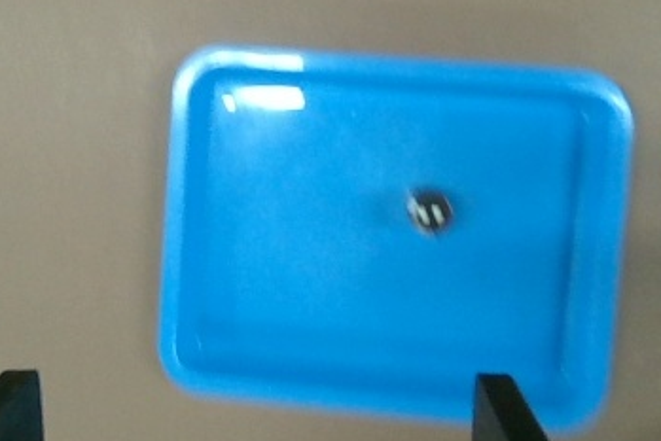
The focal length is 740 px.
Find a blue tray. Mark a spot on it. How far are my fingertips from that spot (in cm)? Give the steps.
Where the fingertips would meet: at (257, 414), depth ≈ 16.4 cm
Blue tray: at (396, 228), depth ≈ 56.9 cm
Ahead = object depth − fingertip depth = 56.9 − 16.4 = 40.5 cm
Right of the fingertips ≈ 8.2 cm
Down from the fingertips ≈ 0.8 cm
Distance = √(ahead² + right² + down²) = √(40.5² + 8.2² + 0.8²) = 41.3 cm
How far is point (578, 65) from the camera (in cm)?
55.2
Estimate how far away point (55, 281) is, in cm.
59.4
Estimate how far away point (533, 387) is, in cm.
56.3
